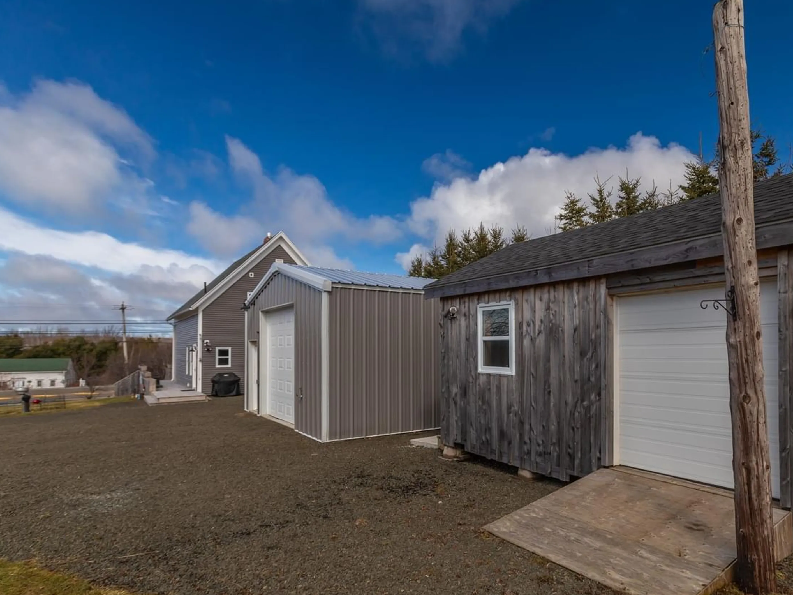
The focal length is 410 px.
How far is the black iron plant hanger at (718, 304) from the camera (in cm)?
278.3
